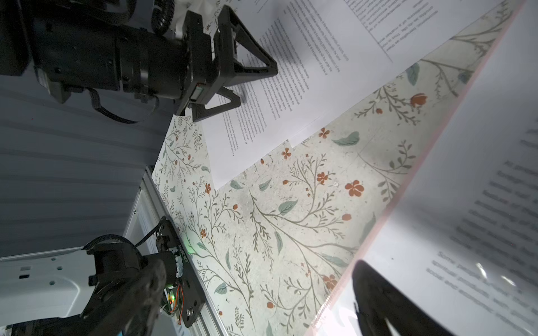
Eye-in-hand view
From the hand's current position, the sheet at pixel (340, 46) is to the right.
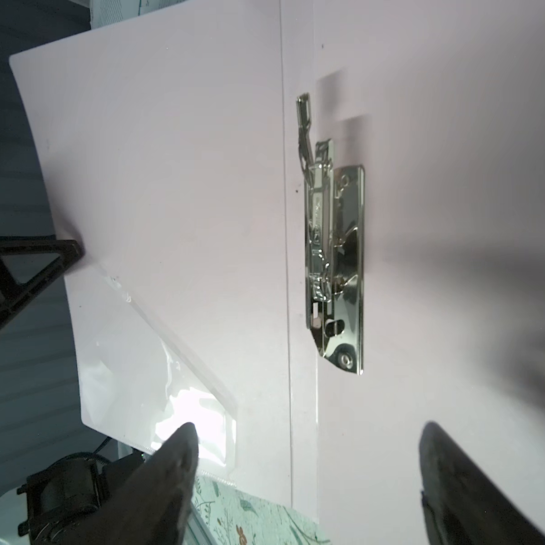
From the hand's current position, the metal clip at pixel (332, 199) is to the right.
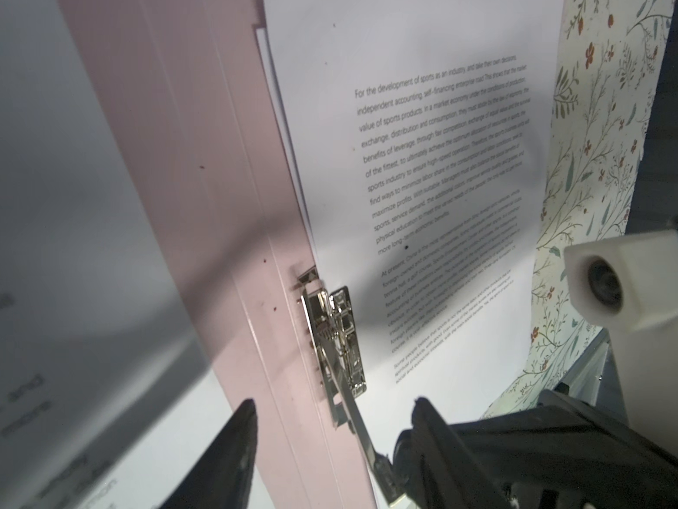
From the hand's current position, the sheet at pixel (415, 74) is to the right.
